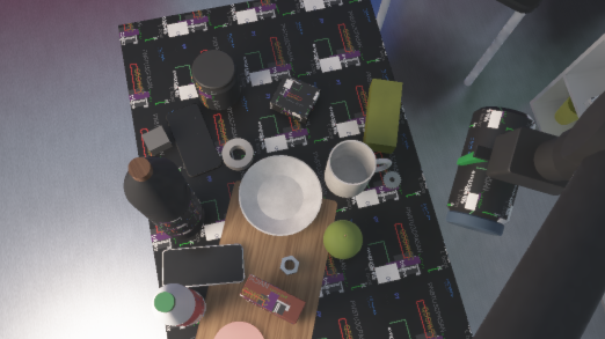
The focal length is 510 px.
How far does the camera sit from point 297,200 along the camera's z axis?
99.4cm

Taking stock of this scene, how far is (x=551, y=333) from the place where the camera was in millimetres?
296

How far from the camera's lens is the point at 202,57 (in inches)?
38.36

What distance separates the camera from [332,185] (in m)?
0.97

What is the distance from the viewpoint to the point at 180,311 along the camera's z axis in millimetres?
767

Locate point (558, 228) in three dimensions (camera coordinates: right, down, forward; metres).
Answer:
(0.166, 0.039, 0.336)

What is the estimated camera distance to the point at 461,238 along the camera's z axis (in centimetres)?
168.9

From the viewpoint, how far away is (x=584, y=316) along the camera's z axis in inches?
12.08

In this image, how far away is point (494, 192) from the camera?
0.62m

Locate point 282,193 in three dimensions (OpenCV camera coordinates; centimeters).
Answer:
(-4.1, 4.8, 99.7)

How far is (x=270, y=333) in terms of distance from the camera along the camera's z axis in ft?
3.02

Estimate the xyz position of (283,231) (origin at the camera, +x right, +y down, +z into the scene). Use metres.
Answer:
(-0.037, 0.119, 0.958)
